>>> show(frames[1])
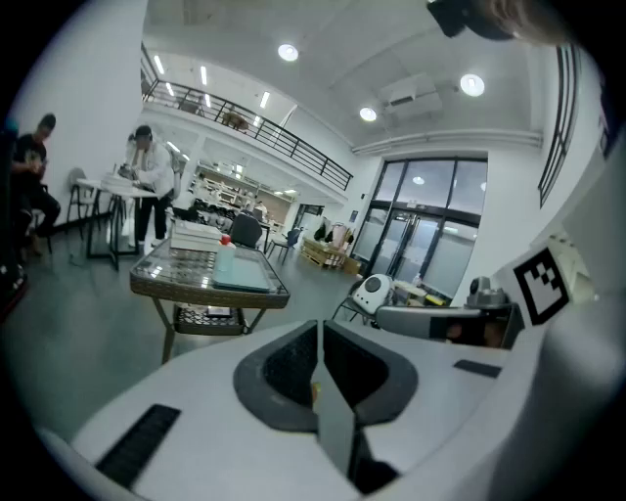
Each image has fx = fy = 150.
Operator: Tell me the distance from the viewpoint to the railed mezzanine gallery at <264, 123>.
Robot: 3.81 metres
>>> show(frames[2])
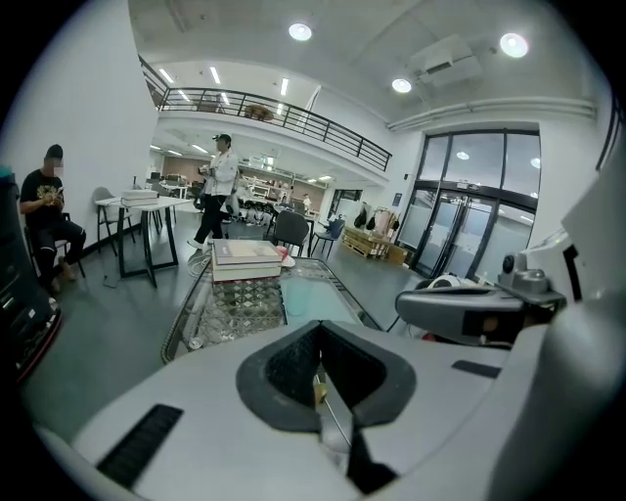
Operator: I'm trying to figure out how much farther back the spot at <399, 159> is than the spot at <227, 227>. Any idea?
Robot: 1.40 metres
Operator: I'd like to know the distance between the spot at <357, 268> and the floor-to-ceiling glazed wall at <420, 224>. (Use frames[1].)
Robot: 2.34 metres
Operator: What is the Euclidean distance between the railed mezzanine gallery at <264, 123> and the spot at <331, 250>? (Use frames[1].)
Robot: 4.63 metres
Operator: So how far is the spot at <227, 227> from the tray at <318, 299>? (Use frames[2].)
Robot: 3.19 metres
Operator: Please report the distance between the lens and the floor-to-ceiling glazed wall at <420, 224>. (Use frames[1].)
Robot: 3.67 metres
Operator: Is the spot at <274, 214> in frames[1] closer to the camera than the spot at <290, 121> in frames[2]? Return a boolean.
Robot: false
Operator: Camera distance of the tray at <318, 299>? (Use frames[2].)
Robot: 0.54 metres
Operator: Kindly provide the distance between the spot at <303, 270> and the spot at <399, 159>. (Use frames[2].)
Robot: 5.78 metres
